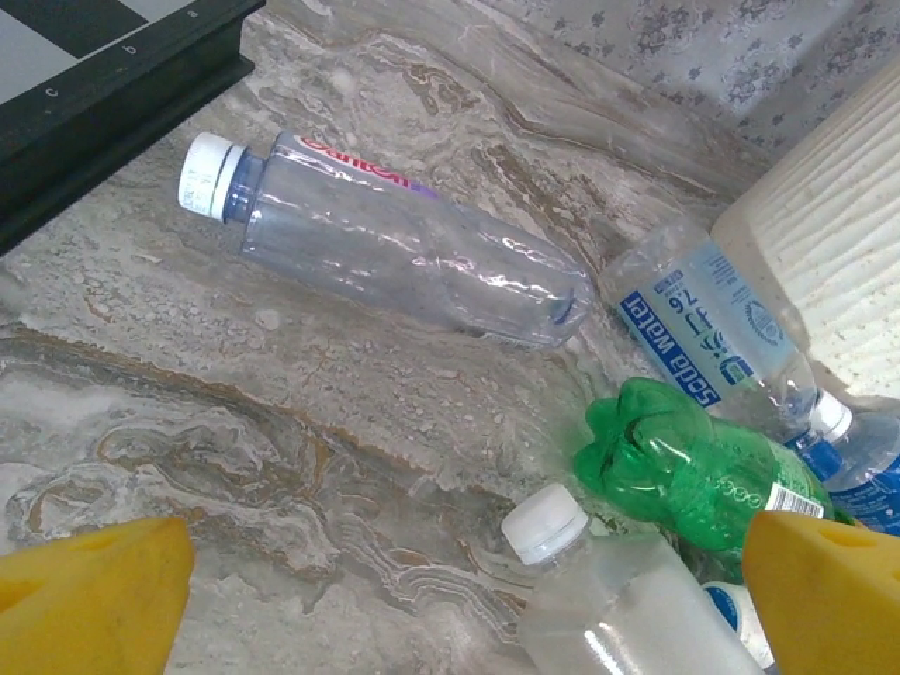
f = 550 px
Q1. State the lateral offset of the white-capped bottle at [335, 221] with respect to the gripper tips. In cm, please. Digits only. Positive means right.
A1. -5.1

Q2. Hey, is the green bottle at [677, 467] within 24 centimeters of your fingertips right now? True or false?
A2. True

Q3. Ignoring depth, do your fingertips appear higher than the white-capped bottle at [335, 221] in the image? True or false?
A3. False

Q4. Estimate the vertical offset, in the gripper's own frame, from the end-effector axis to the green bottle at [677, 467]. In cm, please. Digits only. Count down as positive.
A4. 7.5

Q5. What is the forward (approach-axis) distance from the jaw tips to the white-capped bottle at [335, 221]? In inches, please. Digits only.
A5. 5.8

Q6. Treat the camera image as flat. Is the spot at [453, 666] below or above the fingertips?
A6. Below

